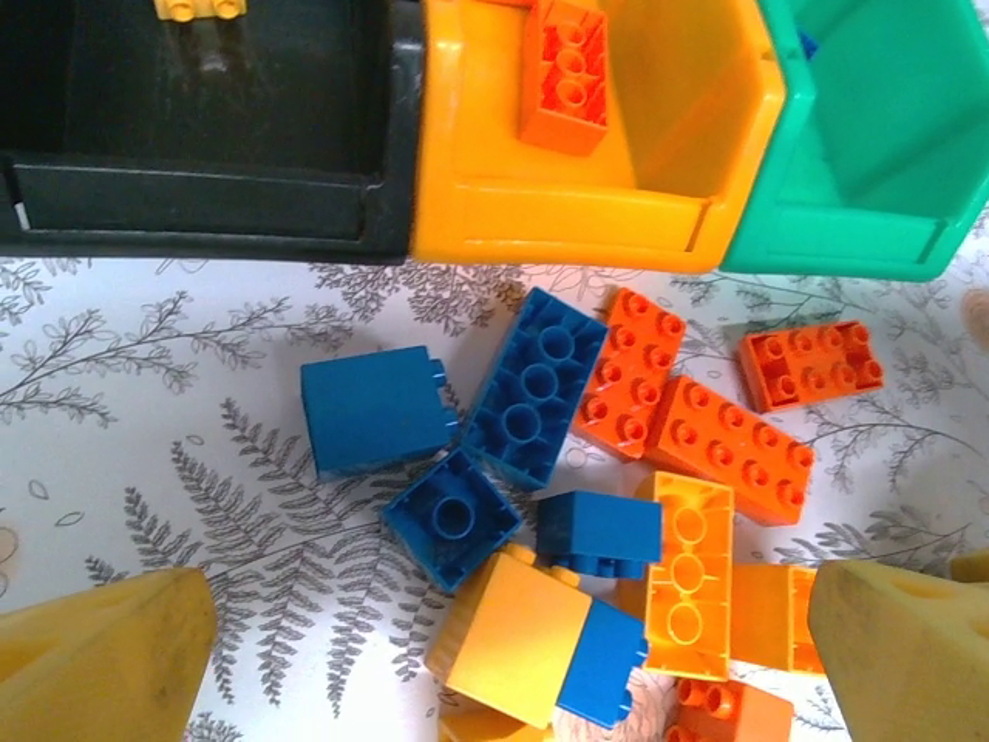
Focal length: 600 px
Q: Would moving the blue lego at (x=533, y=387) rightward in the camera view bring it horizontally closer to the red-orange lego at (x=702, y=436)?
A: yes
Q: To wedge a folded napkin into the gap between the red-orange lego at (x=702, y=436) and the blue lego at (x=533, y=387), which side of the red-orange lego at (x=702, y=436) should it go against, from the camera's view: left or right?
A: left
